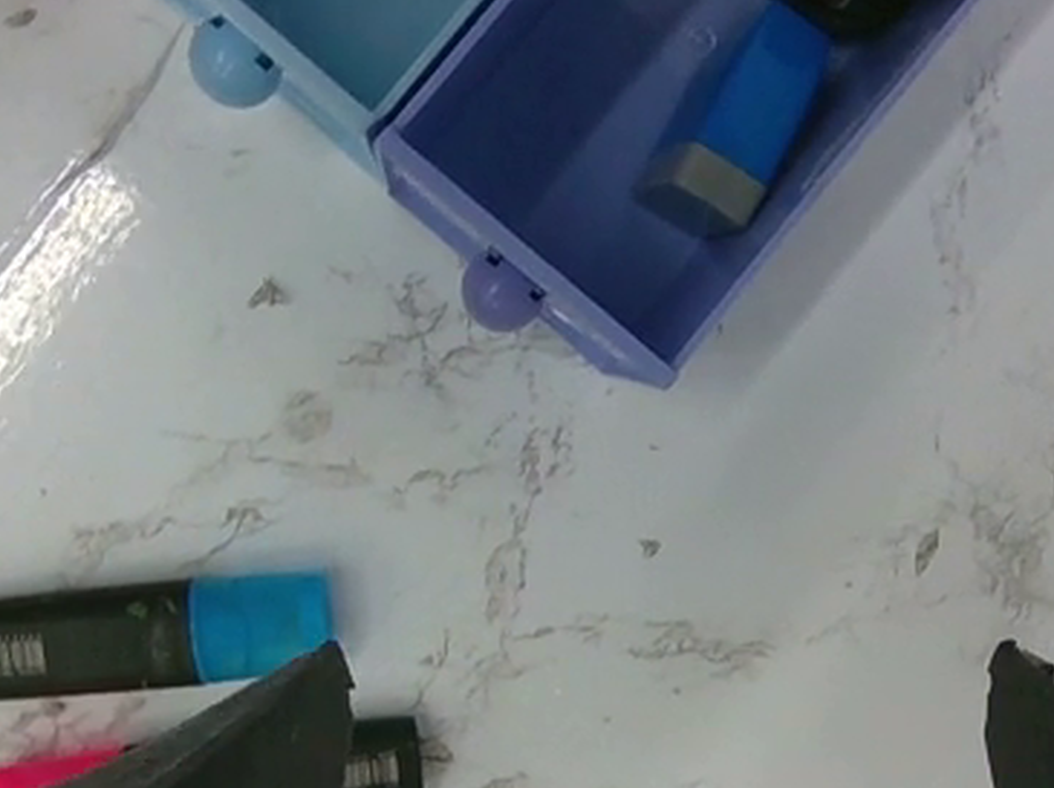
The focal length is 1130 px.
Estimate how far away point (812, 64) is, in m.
0.26
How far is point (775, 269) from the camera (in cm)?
31.0
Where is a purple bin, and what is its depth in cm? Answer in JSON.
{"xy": [541, 177], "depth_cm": 29.1}
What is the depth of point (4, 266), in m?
0.28
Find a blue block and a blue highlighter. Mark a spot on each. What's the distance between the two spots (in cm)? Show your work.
Blue block: at (737, 116), depth ≈ 25.5 cm
Blue highlighter: at (111, 642), depth ≈ 27.5 cm
Difference in the image plane ≈ 19.5 cm
Depth difference = 27.5 - 25.5 = 2.0 cm
Distance = √(difference in the image plane² + depth difference²) = √(19.5² + 2.0²) = 19.6 cm
